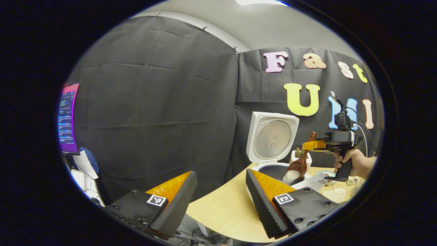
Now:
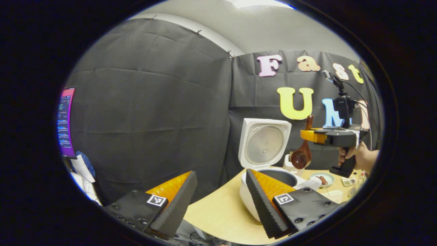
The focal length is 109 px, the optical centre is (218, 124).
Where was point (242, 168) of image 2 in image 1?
[250, 162]
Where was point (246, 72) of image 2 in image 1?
[252, 68]
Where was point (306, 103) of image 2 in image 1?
[312, 99]
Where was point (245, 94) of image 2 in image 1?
[252, 89]
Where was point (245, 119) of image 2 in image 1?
[254, 113]
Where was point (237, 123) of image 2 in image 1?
[244, 118]
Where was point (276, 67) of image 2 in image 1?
[282, 63]
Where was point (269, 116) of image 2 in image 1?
[277, 111]
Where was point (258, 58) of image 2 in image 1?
[264, 54]
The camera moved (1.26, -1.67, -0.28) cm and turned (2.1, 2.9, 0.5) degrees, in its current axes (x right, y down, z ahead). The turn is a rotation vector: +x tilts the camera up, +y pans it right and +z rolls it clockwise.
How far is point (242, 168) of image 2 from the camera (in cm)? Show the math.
Match in image 1: (250, 162)
Lens distortion: too large to triangulate
Depth ≈ 109.3 cm
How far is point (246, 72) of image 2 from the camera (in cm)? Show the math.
Match in image 1: (252, 68)
Lens distortion: too large to triangulate
Depth ≈ 118.9 cm
